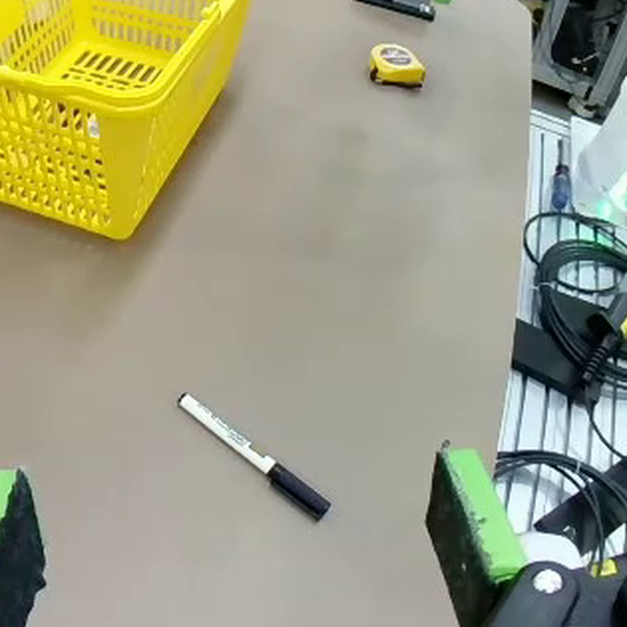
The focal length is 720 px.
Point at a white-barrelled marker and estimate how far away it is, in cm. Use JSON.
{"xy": [301, 496], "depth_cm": 48.4}
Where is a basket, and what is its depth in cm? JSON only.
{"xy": [62, 4], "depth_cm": 77.2}
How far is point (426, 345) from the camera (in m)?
0.588
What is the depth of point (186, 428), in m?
0.524
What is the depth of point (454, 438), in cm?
53.1
